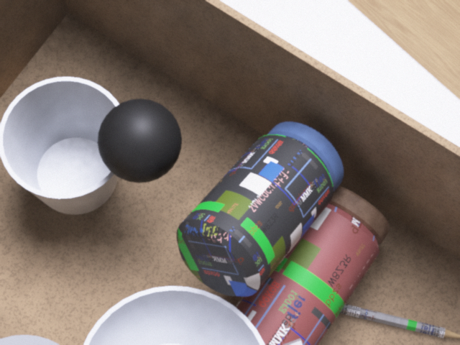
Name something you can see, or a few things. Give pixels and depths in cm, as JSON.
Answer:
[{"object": "ball", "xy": [139, 141], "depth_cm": 79.6}, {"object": "jar", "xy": [318, 272], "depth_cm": 83.5}]

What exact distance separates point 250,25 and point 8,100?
9.77 inches

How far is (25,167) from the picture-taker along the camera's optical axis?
0.896 metres

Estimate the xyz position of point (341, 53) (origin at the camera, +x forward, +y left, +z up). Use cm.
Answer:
(96.9, -8.8, 9.4)

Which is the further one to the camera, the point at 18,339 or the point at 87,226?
the point at 87,226

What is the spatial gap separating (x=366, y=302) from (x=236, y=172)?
165 mm

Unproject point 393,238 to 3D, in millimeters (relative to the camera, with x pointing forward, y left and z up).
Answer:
(917, -123, -49)

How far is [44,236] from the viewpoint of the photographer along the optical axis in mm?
913

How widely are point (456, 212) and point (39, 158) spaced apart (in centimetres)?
31.5

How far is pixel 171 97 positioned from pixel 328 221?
0.180m

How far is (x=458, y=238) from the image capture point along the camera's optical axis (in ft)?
2.889

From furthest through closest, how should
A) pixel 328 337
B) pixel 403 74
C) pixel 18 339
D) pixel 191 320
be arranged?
pixel 403 74
pixel 328 337
pixel 191 320
pixel 18 339

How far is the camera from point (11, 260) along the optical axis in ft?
2.975

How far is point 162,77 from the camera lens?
95.7 centimetres

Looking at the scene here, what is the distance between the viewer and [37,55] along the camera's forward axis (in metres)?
0.961

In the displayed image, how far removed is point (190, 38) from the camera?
866mm

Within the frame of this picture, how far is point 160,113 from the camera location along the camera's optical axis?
80.8 centimetres

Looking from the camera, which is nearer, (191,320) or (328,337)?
(191,320)
